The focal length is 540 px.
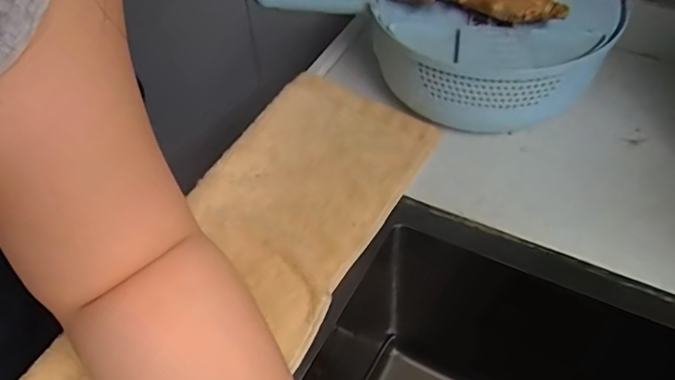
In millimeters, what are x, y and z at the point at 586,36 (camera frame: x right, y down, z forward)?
(183, -113, 420)

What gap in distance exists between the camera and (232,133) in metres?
0.805

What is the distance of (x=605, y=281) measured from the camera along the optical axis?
37.4cm

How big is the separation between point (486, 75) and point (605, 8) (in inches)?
4.89

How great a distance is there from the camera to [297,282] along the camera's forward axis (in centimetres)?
36.6

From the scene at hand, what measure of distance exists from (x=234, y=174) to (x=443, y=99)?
0.572 ft

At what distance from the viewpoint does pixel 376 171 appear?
435mm

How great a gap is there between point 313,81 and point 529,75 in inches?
7.47

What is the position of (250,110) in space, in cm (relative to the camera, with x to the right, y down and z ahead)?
(-12.6, -11.3, 78.5)

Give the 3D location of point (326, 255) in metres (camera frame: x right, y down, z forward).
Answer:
(-0.008, 0.046, 0.381)

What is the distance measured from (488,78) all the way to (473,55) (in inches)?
0.96

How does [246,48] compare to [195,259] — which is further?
[246,48]

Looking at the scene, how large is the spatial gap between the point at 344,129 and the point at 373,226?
0.357 ft

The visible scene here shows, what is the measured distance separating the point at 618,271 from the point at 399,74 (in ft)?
0.721

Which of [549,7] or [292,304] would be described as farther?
[549,7]

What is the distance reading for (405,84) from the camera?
1.503ft

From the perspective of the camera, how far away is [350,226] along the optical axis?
1.304 feet

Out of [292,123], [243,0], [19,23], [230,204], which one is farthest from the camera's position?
[243,0]

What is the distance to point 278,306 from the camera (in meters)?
0.359

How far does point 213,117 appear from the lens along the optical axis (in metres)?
0.809

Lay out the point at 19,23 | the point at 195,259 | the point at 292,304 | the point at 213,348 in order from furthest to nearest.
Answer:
1. the point at 292,304
2. the point at 195,259
3. the point at 213,348
4. the point at 19,23

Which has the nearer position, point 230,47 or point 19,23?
point 19,23

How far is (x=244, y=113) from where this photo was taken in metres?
0.786
